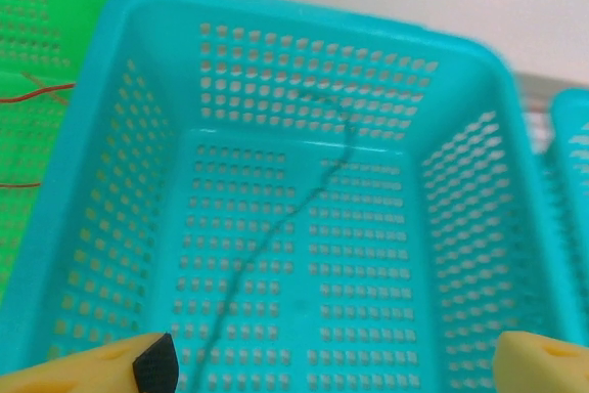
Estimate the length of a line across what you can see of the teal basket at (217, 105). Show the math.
True size ≈ 26.3 cm
Opposite edges: (41, 190), (571, 288)
Size in pixels = √((571 - 41)² + (288 - 190)²) = 539 px
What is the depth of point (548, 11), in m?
0.318
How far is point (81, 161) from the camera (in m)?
0.183
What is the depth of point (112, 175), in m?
0.211
